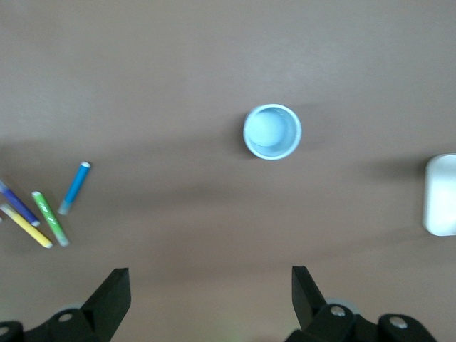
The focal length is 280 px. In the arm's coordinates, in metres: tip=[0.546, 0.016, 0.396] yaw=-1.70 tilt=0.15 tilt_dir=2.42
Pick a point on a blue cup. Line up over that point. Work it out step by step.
Blue cup: at (272, 132)
Spot straight below the gripper: (238, 154)
Offset right in the picture ~ 0.066 m
Offset up in the picture ~ 0.047 m
Picture right, in the arm's axes = (cos(yaw), sin(yaw)) = (cos(-1.70), sin(-1.70)) = (-0.129, -0.992)
Picture up, in the arm's axes = (-sin(yaw), cos(yaw)) = (0.992, -0.129)
Move = offset right * picture right + offset up * picture up = 0.066 * (-0.129, -0.992) + 0.047 * (0.992, -0.129) = (0.038, -0.072) m
Target = tip + move = (0.546, 0.016) + (0.038, -0.072) = (0.584, -0.056) m
Distance to move = sqrt(0.038**2 + (-0.072)**2) = 0.081 m
Lined up before the move (within 0.02 m)? 0.081 >= 0.02, so no
